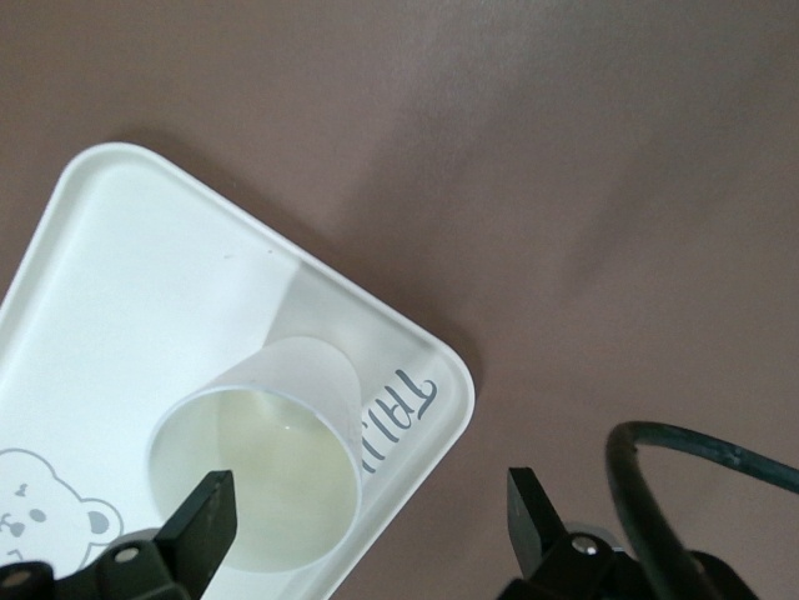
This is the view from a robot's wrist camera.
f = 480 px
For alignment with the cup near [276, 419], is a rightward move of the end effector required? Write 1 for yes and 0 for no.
0

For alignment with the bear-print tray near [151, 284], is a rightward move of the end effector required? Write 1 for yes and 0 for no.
0

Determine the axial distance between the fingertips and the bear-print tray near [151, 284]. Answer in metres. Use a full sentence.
The remaining forward travel before the fingers are even with the bear-print tray near [151, 284] is 0.082 m.

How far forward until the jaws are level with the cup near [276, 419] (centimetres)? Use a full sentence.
The fingertips would draw even with the cup near [276, 419] after a forward move of 7.7 cm.

